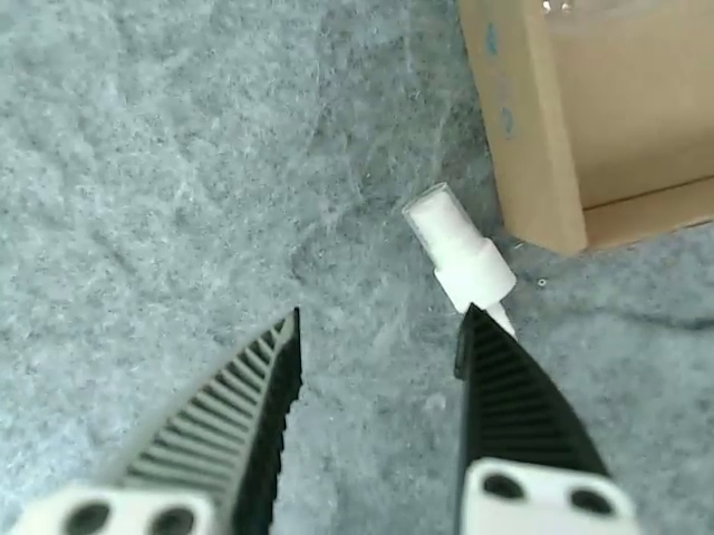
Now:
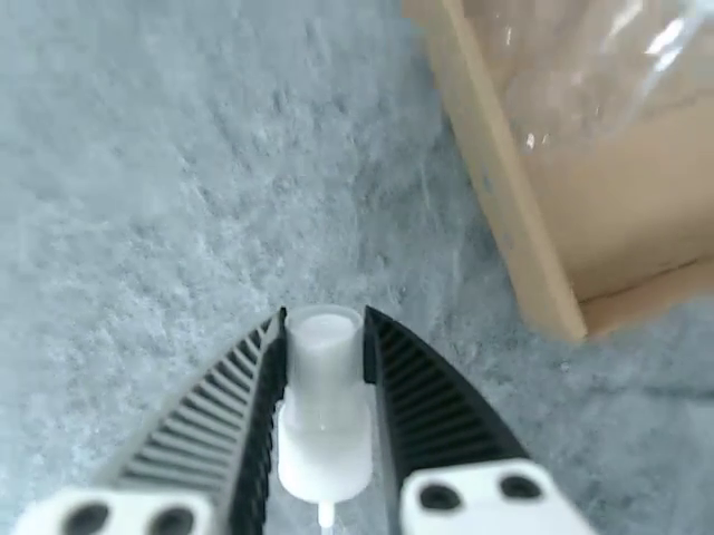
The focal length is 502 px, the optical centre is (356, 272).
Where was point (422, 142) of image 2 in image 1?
out of view
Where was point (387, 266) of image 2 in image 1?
[351, 145]
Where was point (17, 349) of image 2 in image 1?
out of view
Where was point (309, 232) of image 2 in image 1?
[256, 86]
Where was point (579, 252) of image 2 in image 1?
[579, 149]
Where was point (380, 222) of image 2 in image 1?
[348, 84]
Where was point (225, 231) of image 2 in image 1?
[146, 72]
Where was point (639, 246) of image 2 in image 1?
[647, 149]
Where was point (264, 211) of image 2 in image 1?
[199, 51]
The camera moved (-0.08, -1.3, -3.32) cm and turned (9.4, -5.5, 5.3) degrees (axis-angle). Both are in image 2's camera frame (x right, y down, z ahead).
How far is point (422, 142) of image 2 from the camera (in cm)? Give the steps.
Same point in image 1: out of view, so can't triangulate
Depth by eye: about 19.7 cm
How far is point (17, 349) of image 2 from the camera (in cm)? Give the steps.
Same point in image 1: out of view, so can't triangulate
Depth by eye: about 21.2 cm
